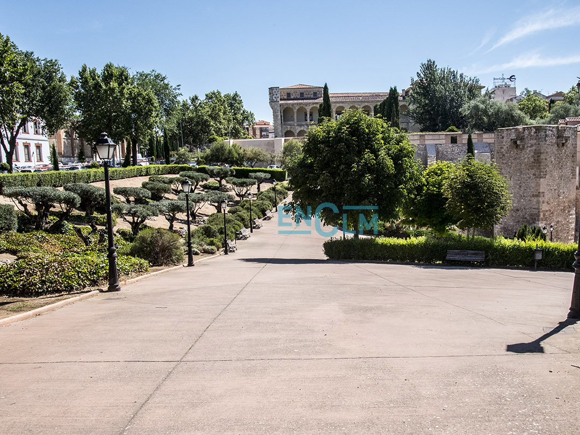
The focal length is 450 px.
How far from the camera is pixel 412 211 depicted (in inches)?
894

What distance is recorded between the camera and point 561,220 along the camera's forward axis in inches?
966

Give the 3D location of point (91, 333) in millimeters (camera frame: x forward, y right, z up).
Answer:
(6552, -2754, -1618)

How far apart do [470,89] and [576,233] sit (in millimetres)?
32598

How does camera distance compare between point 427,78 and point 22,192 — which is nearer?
point 22,192

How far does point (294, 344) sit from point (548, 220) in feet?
75.9

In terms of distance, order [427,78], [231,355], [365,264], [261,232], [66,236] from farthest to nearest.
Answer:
[427,78], [261,232], [66,236], [365,264], [231,355]

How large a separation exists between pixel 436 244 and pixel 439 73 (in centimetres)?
4312

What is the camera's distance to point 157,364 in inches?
204

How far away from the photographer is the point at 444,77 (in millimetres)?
54652

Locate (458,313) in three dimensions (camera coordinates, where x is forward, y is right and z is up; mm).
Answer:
(7438, 2858, -1627)

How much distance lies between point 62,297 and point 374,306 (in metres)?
6.13

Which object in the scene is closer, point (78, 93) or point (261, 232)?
point (261, 232)

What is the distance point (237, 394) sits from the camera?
4314mm

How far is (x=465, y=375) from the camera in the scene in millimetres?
4543

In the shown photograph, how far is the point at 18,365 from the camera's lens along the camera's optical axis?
17.5ft

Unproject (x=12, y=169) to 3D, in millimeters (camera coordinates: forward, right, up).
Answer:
(35639, -20660, 3590)

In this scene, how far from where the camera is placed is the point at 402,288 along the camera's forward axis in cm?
1030

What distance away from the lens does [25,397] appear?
14.5 feet

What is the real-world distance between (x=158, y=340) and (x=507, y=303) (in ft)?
20.6

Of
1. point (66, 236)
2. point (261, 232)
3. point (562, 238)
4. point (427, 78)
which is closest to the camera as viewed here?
point (66, 236)

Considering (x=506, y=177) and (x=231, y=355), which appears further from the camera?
(x=506, y=177)

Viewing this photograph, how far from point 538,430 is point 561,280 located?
11.8 metres
